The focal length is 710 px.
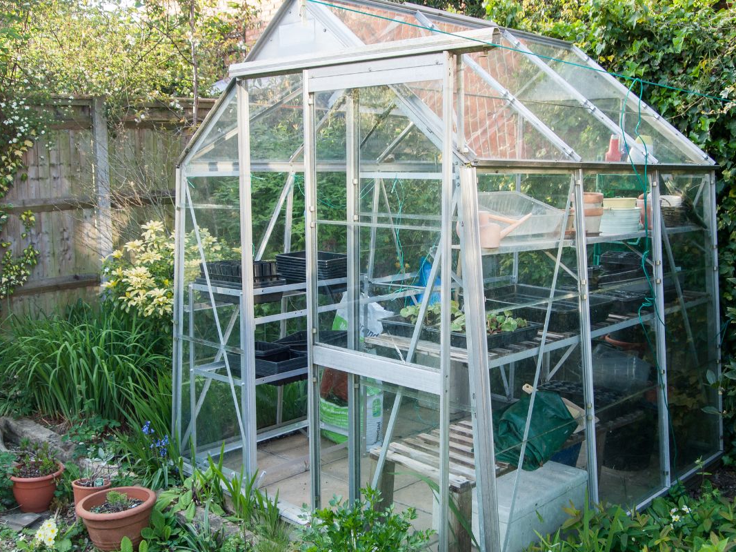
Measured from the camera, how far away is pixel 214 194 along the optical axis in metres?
4.20

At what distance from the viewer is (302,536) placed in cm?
305

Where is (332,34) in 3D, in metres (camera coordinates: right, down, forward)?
(-0.18, -1.21, 3.58)

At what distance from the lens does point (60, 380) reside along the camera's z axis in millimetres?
4991

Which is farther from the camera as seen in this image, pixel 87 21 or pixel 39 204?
pixel 87 21

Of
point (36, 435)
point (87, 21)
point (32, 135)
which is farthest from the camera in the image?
point (87, 21)

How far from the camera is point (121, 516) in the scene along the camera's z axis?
3.61m

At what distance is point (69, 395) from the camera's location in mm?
4978

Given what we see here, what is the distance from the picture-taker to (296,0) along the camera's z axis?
3737mm

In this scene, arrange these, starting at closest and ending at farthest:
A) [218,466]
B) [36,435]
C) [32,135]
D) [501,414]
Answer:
1. [501,414]
2. [218,466]
3. [36,435]
4. [32,135]

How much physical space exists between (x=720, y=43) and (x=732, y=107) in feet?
1.57

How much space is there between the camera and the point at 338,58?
11.0 feet

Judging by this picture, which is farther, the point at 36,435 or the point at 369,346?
the point at 36,435

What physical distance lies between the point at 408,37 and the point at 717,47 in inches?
91.3

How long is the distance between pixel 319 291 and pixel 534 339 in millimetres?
1095

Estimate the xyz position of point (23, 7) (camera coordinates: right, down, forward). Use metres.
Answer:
(-3.26, -2.54, 6.83)

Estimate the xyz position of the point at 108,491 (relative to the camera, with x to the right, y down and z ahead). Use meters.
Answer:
(-1.37, 1.14, 3.80)

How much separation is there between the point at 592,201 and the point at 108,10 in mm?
6171

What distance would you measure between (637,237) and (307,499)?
244cm

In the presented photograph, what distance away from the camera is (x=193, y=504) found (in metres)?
3.85

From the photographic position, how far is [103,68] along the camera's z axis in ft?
22.6

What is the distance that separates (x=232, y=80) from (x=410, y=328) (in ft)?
5.93

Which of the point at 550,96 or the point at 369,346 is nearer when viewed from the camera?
the point at 369,346
